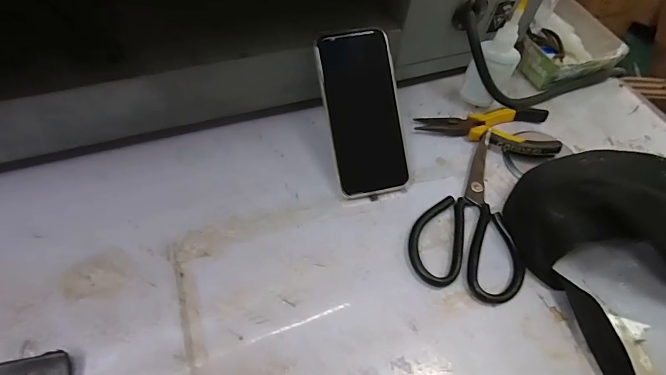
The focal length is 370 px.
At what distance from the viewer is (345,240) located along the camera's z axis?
0.355m

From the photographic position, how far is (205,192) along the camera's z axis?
378mm

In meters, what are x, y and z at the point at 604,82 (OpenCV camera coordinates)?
(0.363, -0.141, 0.497)

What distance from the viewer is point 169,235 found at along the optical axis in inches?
13.79

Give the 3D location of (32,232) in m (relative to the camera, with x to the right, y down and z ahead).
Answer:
(-0.280, 0.042, 0.347)

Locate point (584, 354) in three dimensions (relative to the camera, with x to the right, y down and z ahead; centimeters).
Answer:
(20.8, 13.8, 30.7)

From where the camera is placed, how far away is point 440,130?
0.436 meters

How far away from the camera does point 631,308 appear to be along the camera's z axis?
33.0 cm

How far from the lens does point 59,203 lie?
0.368 metres

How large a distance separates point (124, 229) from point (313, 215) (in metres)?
0.179

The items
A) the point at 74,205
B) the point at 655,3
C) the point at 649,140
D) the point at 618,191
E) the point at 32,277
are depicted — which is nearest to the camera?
the point at 618,191

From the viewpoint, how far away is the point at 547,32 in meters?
0.522

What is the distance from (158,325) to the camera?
306 millimetres

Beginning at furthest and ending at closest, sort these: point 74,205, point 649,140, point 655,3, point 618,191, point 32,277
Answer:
point 655,3 → point 649,140 → point 74,205 → point 32,277 → point 618,191

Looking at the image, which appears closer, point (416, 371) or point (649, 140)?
point (416, 371)

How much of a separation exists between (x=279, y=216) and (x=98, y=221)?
173 millimetres

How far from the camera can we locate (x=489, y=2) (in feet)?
1.344

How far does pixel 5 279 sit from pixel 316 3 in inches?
18.45

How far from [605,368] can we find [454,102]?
1.018ft

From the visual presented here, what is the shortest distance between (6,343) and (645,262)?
1.833ft

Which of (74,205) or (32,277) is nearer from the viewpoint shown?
(32,277)

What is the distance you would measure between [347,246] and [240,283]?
10.2 cm
